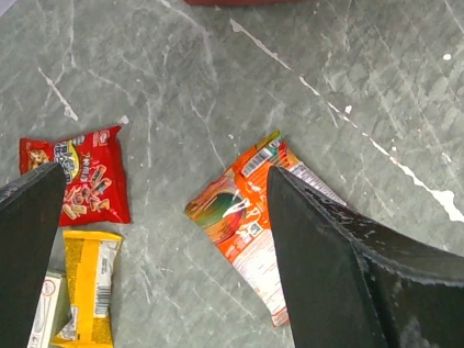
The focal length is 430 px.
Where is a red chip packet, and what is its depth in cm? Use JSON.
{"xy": [88, 157], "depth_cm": 49.8}
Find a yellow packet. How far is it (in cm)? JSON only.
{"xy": [90, 250], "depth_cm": 47.8}
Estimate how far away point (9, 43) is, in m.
0.618
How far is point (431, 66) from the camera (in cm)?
44.3
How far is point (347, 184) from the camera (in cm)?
43.8
